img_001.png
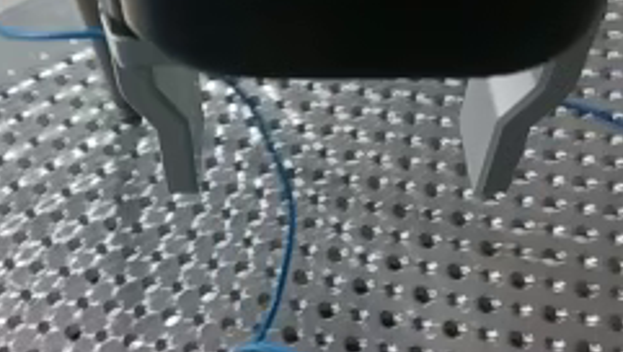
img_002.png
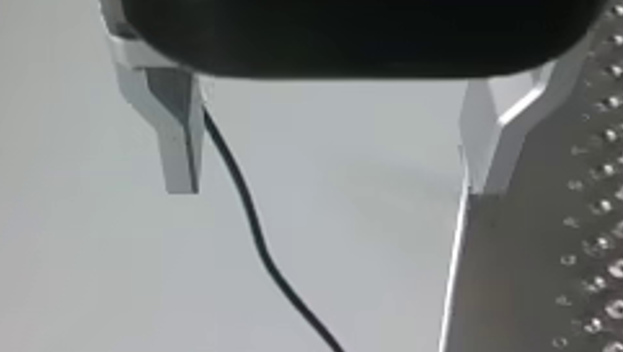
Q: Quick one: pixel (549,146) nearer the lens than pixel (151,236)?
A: yes
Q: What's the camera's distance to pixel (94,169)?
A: ~120.2 cm
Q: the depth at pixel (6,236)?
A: ~117.3 cm
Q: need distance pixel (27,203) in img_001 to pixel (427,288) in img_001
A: ~20.4 cm
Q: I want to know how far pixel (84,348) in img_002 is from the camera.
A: ~107.3 cm
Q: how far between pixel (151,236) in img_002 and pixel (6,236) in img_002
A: ~23.3 cm
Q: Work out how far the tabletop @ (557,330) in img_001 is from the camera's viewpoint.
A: ~35.3 cm
